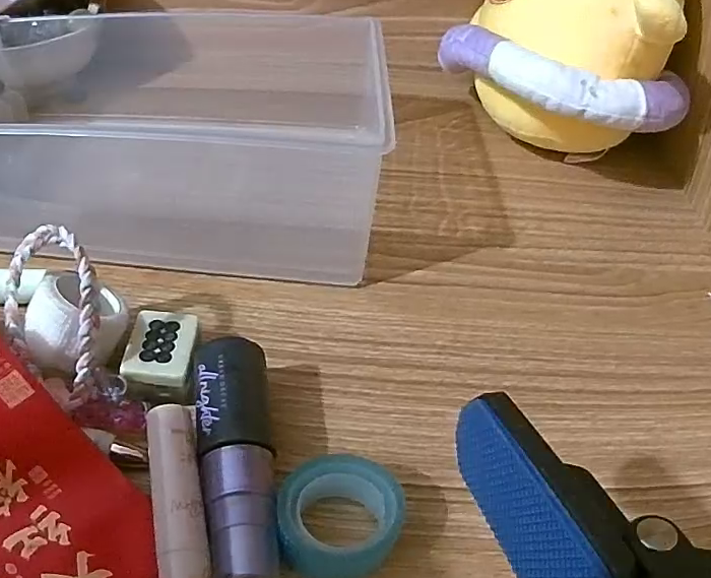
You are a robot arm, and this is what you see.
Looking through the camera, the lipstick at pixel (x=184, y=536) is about 17 cm away.
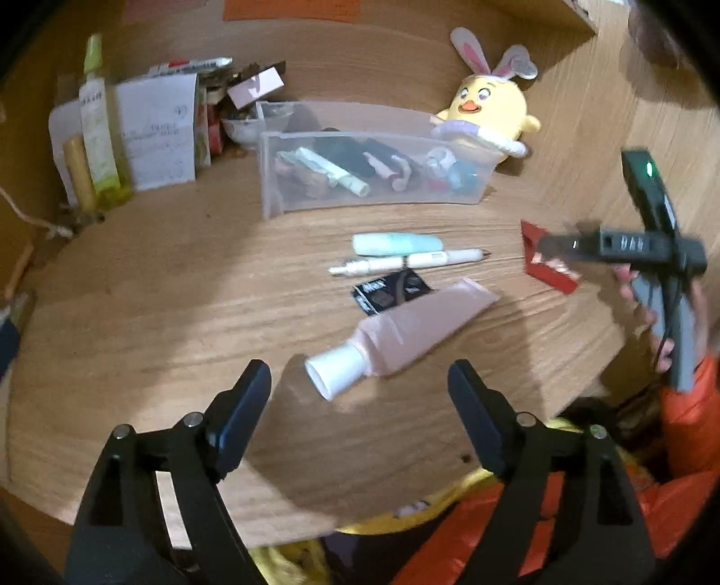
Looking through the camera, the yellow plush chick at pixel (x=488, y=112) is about 34 cm away.
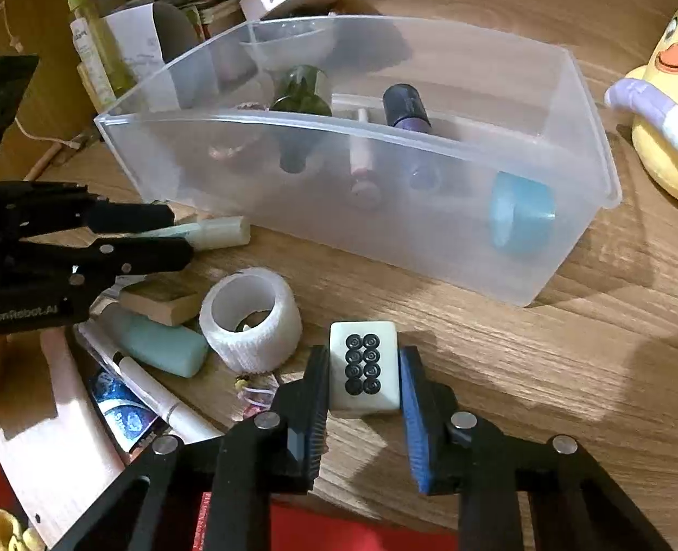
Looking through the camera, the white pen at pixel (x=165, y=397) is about 12 cm away.
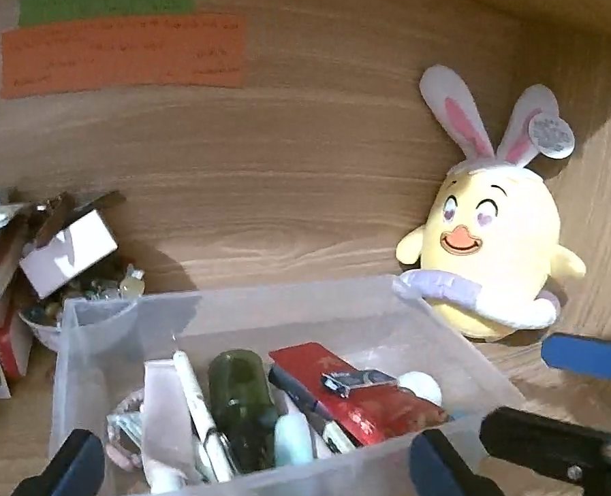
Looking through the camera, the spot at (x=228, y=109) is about 35 cm away.
